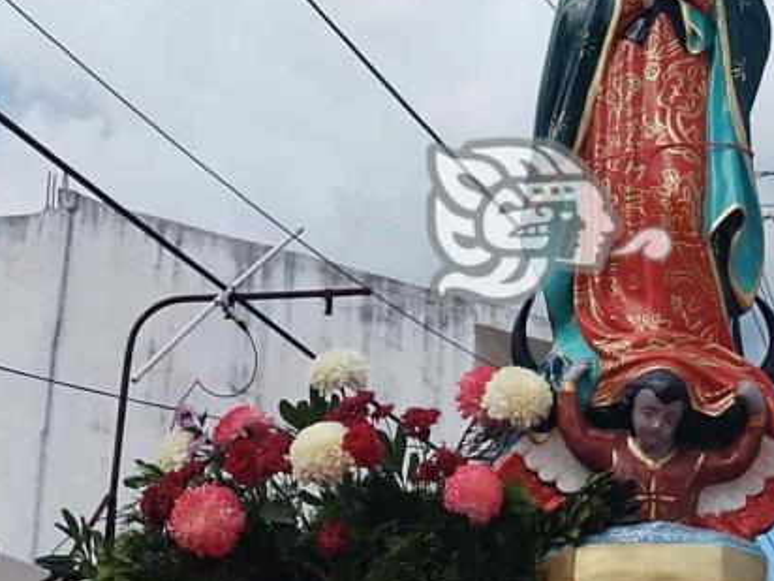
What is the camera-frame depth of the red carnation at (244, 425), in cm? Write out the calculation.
Edge pixels: (210, 438), (268, 415)
Actual size parallel to the image plane ≈ 22.3 cm
Size in pixels = sqrt((268 - 210)^2 + (438 - 415)^2) = 62 px
Focal length ≈ 1830 px
Distance from the camera = focal length * actual size / size in pixels = 1830 * 22.3 / 62 = 658.2 cm
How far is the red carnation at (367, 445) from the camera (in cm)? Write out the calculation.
Edge pixels: (364, 421), (364, 468)
Actual size parallel to the image plane ≈ 15.5 cm
Size in pixels = 468 - 421 = 47 px
Distance from the camera = focal length * actual size / size in pixels = 1830 * 15.5 / 47 = 603.5 cm
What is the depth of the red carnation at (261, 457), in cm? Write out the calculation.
Edge pixels: (221, 464), (288, 464)
Actual size parallel to the image plane ≈ 23.0 cm
Size in pixels = 288 - 221 = 67 px
Distance from the camera = focal length * actual size / size in pixels = 1830 * 23.0 / 67 = 628.2 cm
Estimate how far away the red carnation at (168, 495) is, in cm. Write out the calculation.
Edge pixels: (196, 461), (149, 526)
Actual size parallel to the image plane ≈ 27.2 cm
Size in pixels = sqrt((196 - 149)^2 + (526 - 461)^2) = 80 px
Distance from the camera = focal length * actual size / size in pixels = 1830 * 27.2 / 80 = 622.2 cm
